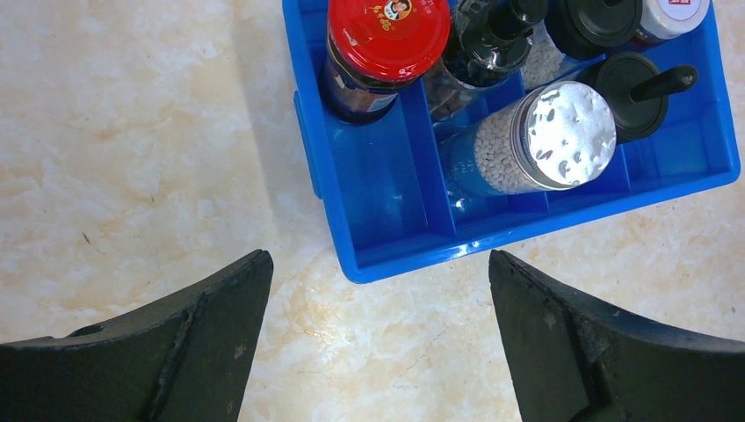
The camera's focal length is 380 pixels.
Input: What's the straight-line gap from fingertip to the blue tray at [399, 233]?
Output: 193 mm.
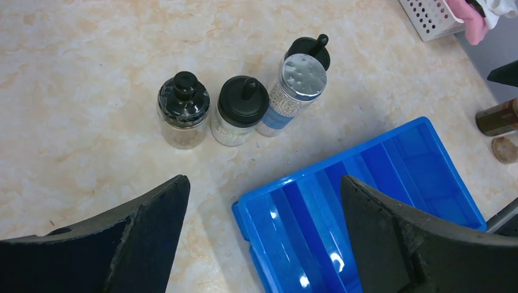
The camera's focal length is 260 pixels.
Input: What's the straight-line gap from fingertip to the label at [275, 121]?
Output: 233 mm.
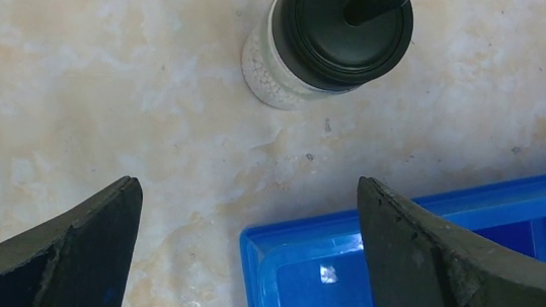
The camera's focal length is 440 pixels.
Input: What's the straight-line gap from fingertip to the black cap?
Output: 82 mm.
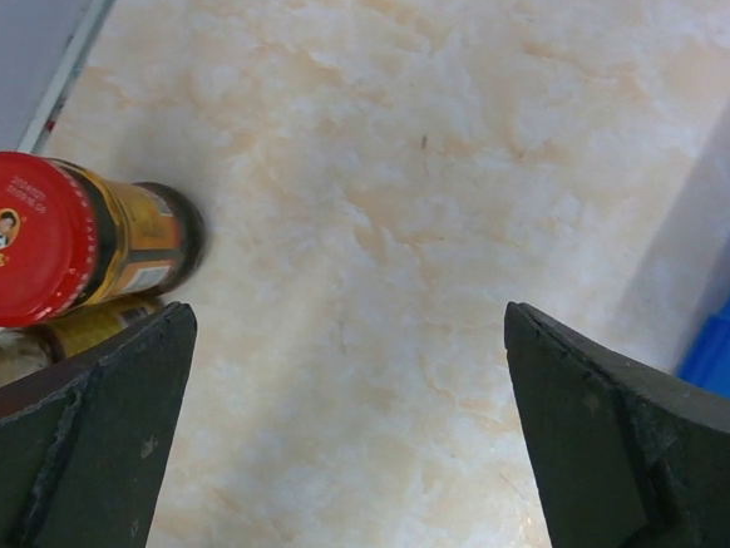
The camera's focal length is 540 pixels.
Input: What's the straight-line gap from fingertip to the red-lid jar?
Output: 119 mm.
